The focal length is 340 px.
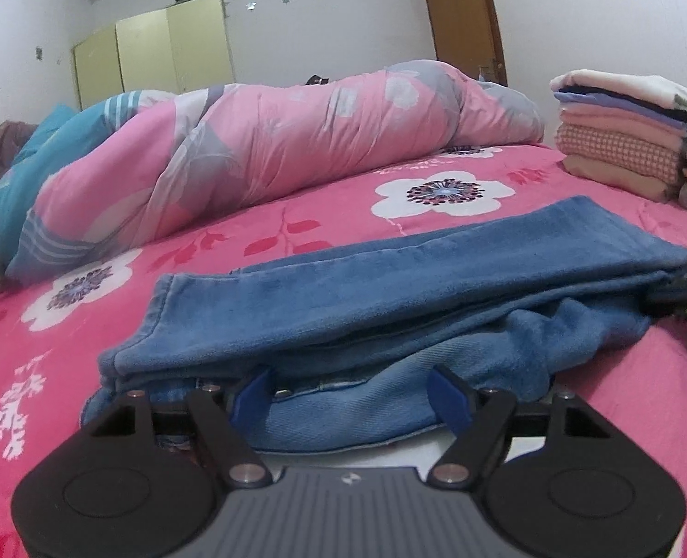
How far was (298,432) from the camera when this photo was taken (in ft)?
0.44

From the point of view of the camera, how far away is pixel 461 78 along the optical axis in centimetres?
83.3

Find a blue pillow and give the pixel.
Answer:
(19, 180)

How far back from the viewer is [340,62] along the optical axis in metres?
2.27

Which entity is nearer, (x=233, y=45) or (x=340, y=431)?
(x=340, y=431)

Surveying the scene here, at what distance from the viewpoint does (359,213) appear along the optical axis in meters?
0.49

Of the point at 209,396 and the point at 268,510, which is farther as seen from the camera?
the point at 209,396

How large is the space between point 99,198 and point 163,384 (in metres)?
0.51

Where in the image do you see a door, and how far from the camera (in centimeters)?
[467,27], 182.2 centimeters

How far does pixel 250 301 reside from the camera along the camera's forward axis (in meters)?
0.24

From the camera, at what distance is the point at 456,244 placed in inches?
10.99

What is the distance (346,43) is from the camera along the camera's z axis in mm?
2217

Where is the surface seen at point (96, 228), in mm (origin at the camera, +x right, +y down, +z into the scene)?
(-446, -97, 504)

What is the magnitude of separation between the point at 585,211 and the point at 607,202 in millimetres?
210

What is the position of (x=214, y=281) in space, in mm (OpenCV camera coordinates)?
(-97, 1, 248)

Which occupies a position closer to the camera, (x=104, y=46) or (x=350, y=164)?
(x=350, y=164)

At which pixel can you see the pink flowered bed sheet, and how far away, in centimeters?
(116,327), 30.0 centimeters

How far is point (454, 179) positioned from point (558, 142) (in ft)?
0.92

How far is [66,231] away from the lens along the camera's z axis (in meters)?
0.47

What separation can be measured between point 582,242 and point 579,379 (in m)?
0.14

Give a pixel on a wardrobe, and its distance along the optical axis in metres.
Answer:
(153, 55), 1.564 metres
